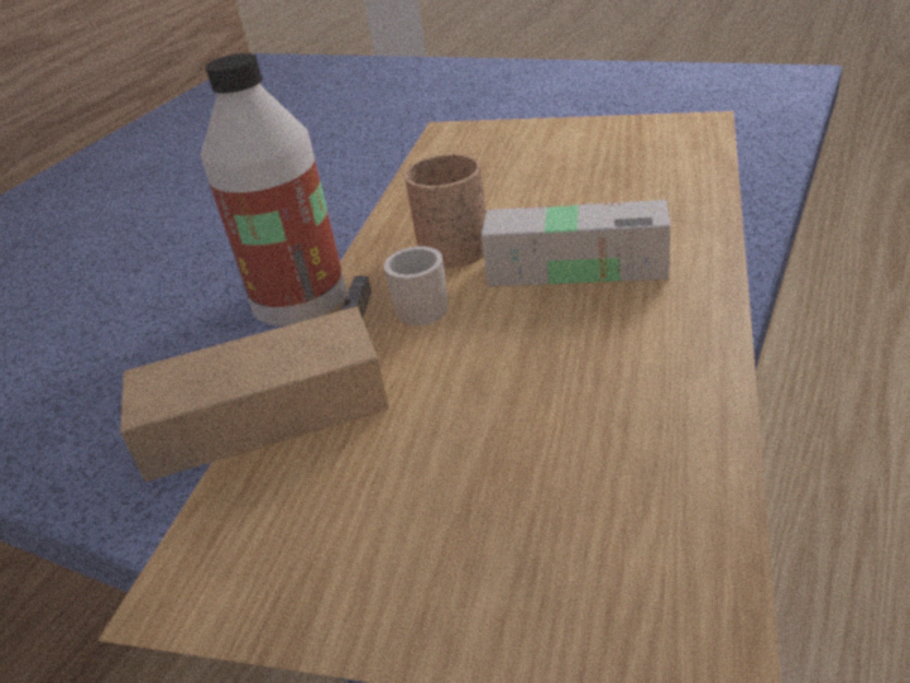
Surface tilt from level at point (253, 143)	58°
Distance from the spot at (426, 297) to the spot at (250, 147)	0.136 metres
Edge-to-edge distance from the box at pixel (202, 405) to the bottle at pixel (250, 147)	0.056 metres
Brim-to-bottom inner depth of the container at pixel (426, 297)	0.032 metres
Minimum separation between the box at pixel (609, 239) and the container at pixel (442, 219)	0.008 metres
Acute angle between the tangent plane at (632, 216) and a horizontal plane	0°
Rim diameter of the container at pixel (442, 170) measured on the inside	0.048 metres
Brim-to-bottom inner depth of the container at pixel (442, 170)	0.055 metres
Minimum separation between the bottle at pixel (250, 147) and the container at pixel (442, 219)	0.057 metres
